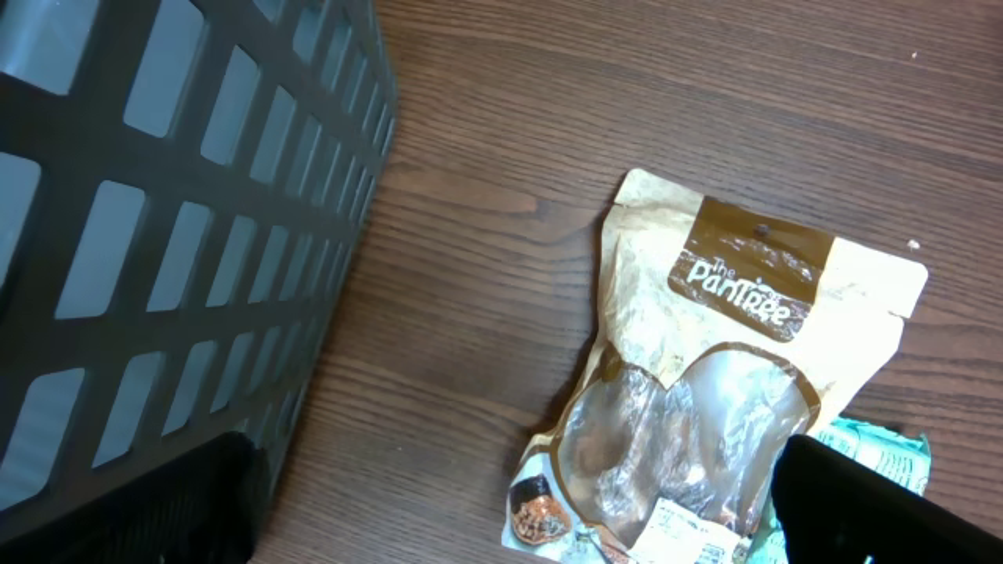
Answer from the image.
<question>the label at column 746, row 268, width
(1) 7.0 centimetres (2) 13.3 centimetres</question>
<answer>(1)</answer>
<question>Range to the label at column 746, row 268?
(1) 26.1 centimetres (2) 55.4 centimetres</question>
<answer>(1)</answer>
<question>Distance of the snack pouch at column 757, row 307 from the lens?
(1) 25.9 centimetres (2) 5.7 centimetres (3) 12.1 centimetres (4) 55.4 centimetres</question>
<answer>(1)</answer>
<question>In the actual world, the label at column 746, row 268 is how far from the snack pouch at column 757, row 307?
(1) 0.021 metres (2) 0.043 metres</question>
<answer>(1)</answer>
